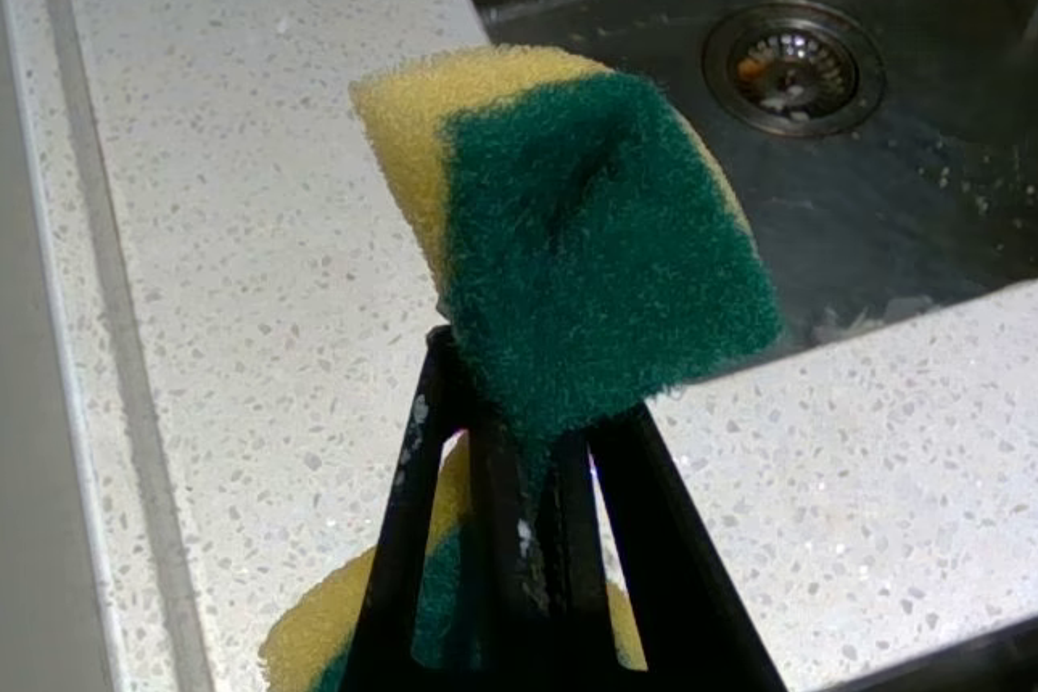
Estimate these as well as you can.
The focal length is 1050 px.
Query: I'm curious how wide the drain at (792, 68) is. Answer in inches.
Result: 4.5 in.
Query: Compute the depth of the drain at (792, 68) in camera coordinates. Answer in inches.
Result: 26.7 in.
